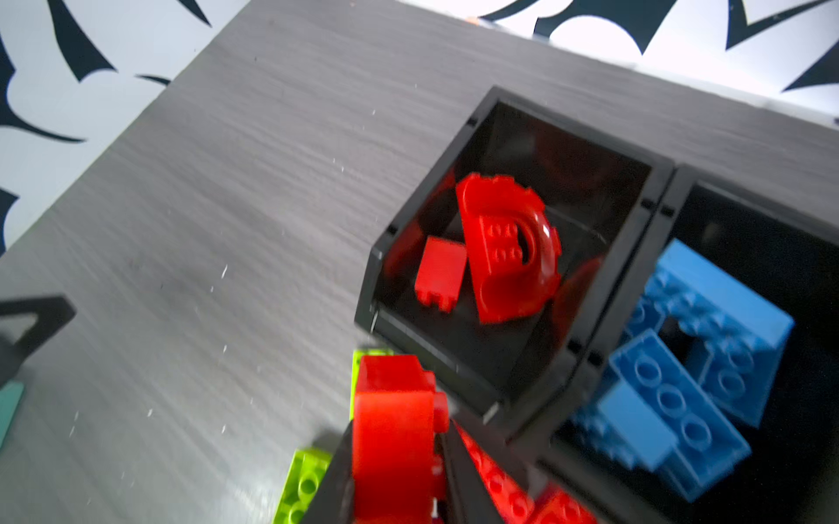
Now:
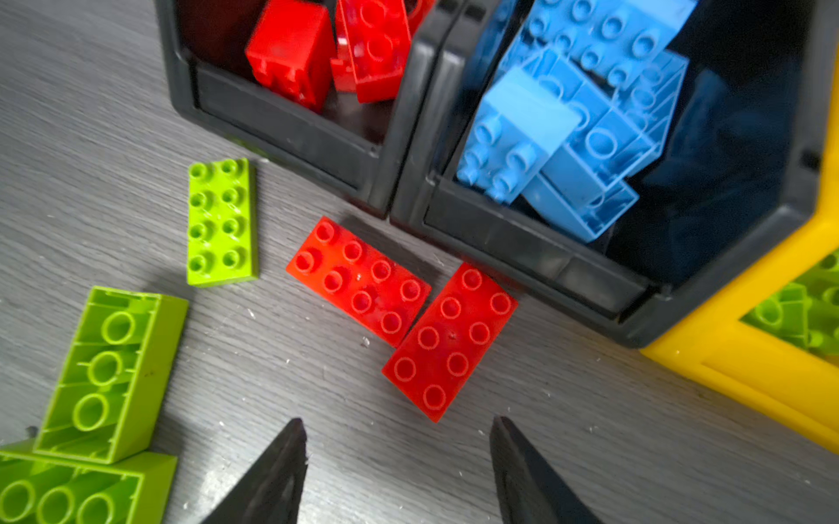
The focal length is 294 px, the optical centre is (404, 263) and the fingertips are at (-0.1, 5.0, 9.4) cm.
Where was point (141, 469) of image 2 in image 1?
out of view
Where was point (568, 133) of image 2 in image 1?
[669, 445]
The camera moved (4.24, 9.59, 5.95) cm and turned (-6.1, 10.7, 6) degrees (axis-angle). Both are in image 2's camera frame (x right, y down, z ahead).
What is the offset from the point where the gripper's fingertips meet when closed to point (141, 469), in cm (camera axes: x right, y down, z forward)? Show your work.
Same point in image 1: out of view, so can't triangulate
Depth by eye ≈ 11.8 cm
Right of the camera ≈ -10.6 cm
Down from the camera ≈ 7.8 cm
From the fingertips = (right, down, depth) - fingertips = (-10.6, 7.8, 11.8) - (-0.1, 5.0, 9.4) = (-10.5, 2.8, 2.4) cm
If I closed now, would that point be between the fingertips? no
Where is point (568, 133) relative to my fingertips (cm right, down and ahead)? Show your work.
Same point in image 1: (669, 445)
Lens distortion: small, but non-square pixels can throw off triangulation
Depth by eye ≈ 10.3 cm
Right of the camera ≈ 5.8 cm
Down from the camera ≈ -4.3 cm
From the fingertips = (right, down, depth) - fingertips = (5.8, -4.3, 10.3) - (-0.1, 5.0, 9.4) = (5.9, -9.3, 0.9) cm
If I closed now, would that point be between the fingertips? no
